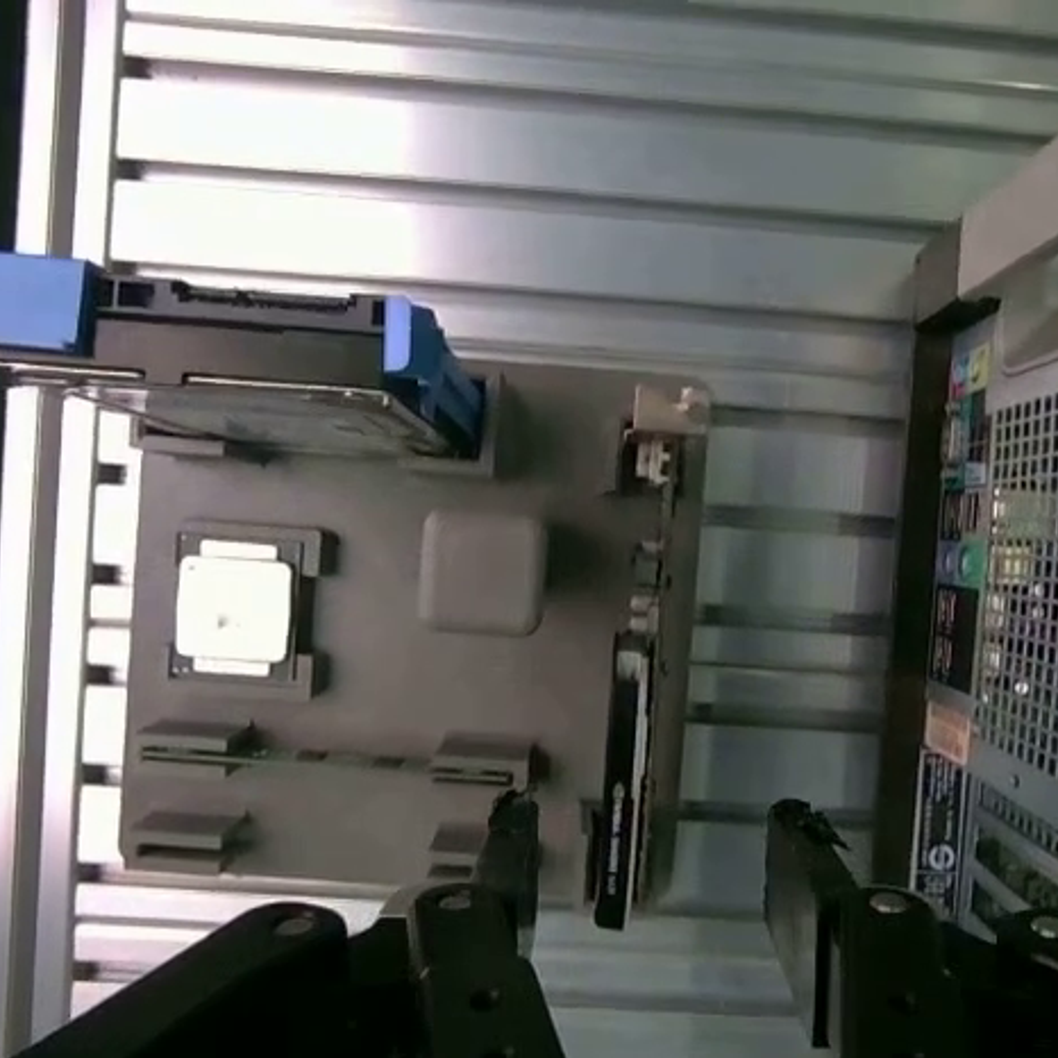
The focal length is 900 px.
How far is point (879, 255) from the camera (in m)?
0.36
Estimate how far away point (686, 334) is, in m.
0.36
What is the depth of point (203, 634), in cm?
33.4
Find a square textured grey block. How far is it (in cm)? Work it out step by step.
Position in the image: (482, 561)
Edges: (420, 569), (544, 577)
Size in pixels = √((544 - 420)² + (577 - 569)²) = 124 px
Real size ≈ 3.0 cm
Distance = focal length × real size / size in pixels = 900 × 3.0 / 124 = 21.8 cm
